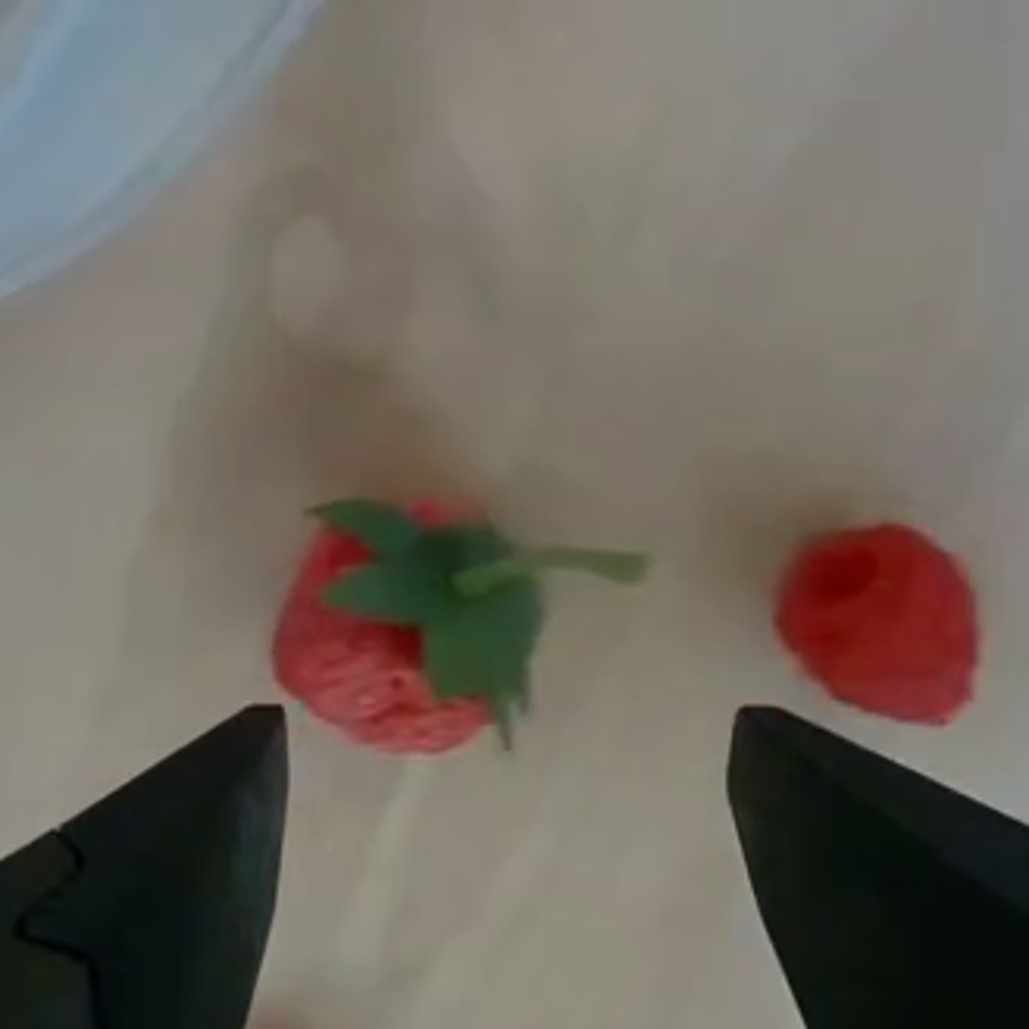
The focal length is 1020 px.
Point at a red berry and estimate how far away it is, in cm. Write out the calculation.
Pixel: (880, 620)
Opposite edges: (861, 706), (897, 526)
Span in pixels = √((897 − 861)² + (706 − 526)²) = 184 px
Actual span ≈ 2.3 cm
Distance = focal length × actual span / span in pixels = 1020 × 2.3 / 184 = 12.8 cm
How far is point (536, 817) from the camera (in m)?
0.16
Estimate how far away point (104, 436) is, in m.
0.14
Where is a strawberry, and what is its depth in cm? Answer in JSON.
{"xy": [398, 630], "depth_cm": 12.2}
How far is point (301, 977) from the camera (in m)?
0.17
